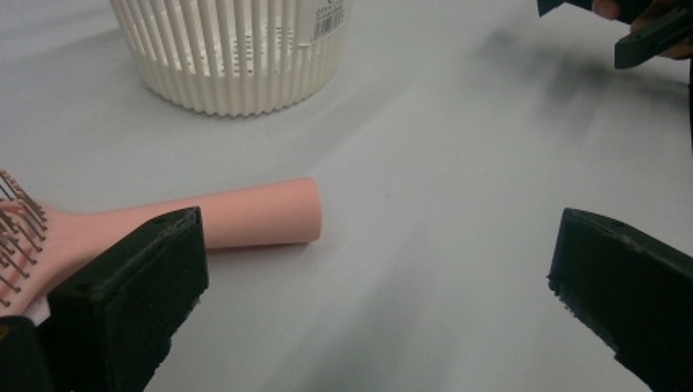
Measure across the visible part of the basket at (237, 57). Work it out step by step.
Physical size ≈ 12.8 cm
Edges: (133, 57), (340, 57)
Apparent size = 340 - 133 = 207 px
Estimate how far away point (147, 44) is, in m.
0.19
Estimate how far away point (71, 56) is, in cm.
23.8
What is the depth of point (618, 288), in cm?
7.1
